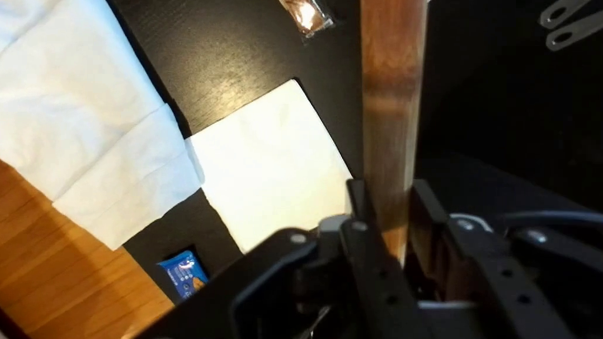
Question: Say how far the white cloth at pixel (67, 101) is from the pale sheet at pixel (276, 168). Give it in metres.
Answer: 0.241

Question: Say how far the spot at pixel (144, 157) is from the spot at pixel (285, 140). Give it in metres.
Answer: 0.153

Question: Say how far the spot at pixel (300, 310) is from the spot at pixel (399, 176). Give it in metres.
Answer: 0.059

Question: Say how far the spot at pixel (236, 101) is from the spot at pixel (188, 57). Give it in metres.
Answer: 0.069

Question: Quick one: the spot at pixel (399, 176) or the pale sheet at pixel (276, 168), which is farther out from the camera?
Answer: pale sheet at pixel (276, 168)

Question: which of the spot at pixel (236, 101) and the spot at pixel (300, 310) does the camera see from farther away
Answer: spot at pixel (236, 101)

